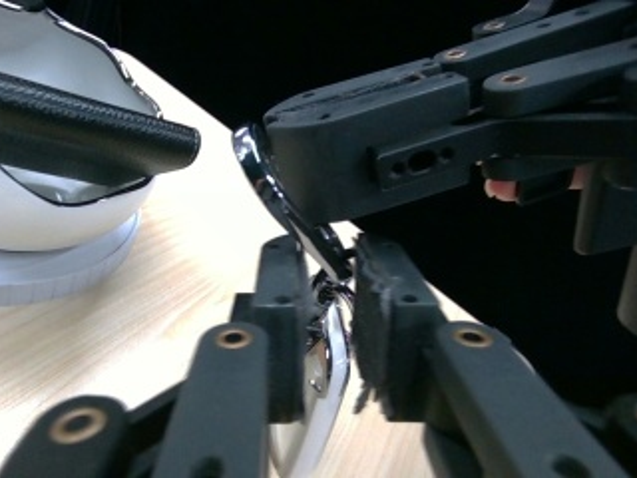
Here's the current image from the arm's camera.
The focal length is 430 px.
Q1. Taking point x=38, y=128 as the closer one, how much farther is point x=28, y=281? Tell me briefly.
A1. Just about 5.4 centimeters.

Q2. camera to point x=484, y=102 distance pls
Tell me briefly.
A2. Estimated at 9.2 centimeters.

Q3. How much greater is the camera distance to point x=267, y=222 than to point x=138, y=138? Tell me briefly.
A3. 21.7 centimeters more distance.

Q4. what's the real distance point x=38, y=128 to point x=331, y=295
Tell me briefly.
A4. Somewhere around 13.2 centimeters.

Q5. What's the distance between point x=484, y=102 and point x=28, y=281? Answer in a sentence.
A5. It comes to 21.9 centimeters.

